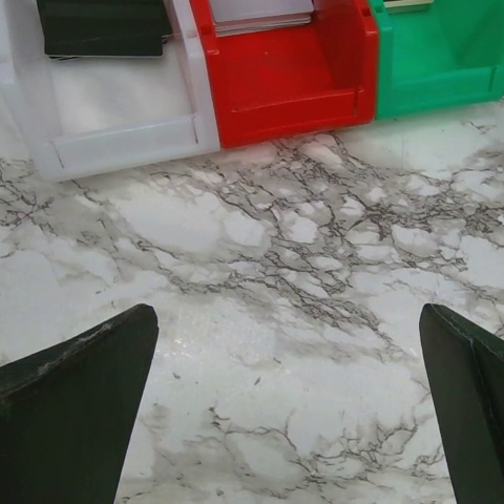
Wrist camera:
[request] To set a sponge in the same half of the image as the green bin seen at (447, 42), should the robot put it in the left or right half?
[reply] right
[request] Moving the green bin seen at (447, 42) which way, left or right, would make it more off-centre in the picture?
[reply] right
